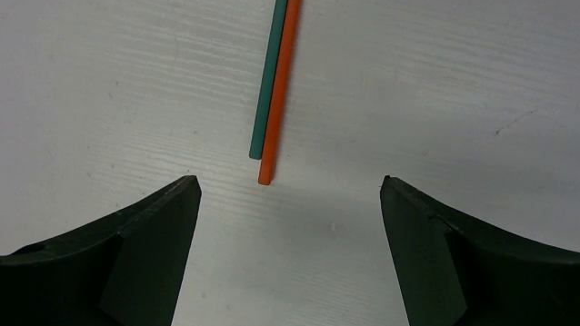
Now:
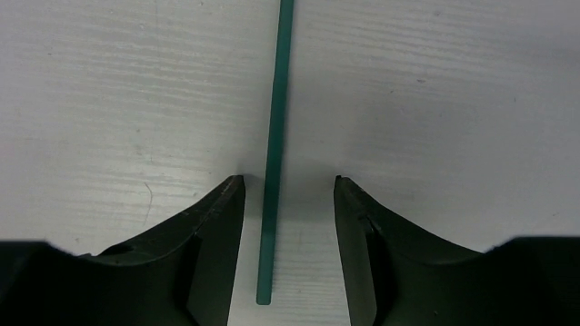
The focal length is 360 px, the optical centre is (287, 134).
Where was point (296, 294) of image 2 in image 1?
[285, 158]
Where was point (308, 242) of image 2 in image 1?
[300, 108]
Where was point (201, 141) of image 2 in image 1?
[222, 3]
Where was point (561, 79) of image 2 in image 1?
out of view
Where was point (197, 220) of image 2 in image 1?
on the gripper
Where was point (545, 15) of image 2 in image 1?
out of view
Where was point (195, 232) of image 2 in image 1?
on the gripper
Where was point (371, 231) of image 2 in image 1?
on the gripper
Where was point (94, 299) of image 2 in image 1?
on the gripper
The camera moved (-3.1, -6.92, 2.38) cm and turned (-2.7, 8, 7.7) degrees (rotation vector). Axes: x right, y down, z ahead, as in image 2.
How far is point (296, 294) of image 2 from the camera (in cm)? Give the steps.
Match in image 1: (285, 158)
Lens distortion: small
Without the rotation = (285, 158) rotated by (2.7, -8, -7.7) degrees = (237, 145)
Shift in y = 145 − 294 = -149 px
Pixels from centre = 145 − 134 = 11 px
Depth = (focal length × move down − pixels from centre × move ahead) / shift = (360 × (-6.92) − 11 × 2.38) / (-149) = (-2491.2 − 26.18) / (-149) = -2517.38 / (-149) = 16.9 cm
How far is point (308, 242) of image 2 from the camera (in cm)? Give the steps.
Match in image 1: (300, 108)
Lens distortion: small
Without the rotation = (300, 108) rotated by (2.7, -8, -7.7) degrees = (245, 93)
Shift in y = 93 − 242 = -149 px
Pixels from centre = 93 − 134 = -41 px
Depth = (focal length × move down − pixels from centre × move ahead) / shift = (360 × (-6.92) − (-41) × 2.38) / (-149) = (-2491.2 − (-97.58)) / (-149) = -2393.62 / (-149) = 16.1 cm
